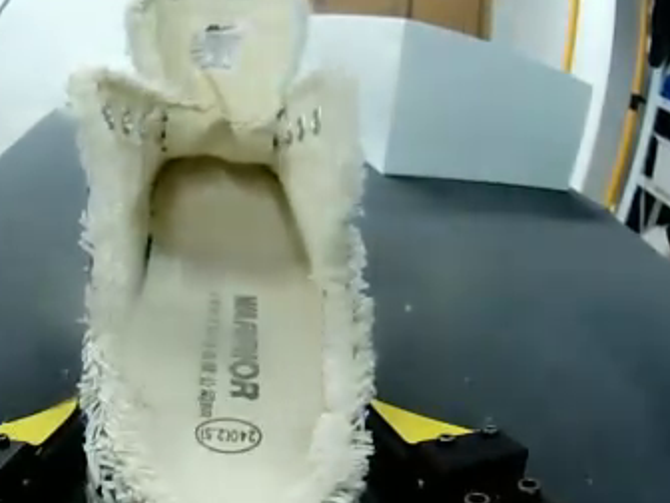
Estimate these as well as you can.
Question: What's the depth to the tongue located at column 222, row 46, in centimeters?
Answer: Roughly 15.1 centimeters.

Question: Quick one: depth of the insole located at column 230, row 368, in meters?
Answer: 0.123 meters or so.

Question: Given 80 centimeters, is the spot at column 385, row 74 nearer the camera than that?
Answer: Yep

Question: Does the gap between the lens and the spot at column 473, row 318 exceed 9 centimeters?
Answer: Yep

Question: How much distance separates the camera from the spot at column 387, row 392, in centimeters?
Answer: I'd say 15.8 centimeters.

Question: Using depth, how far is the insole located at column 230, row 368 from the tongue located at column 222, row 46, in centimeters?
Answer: approx 12.2 centimeters

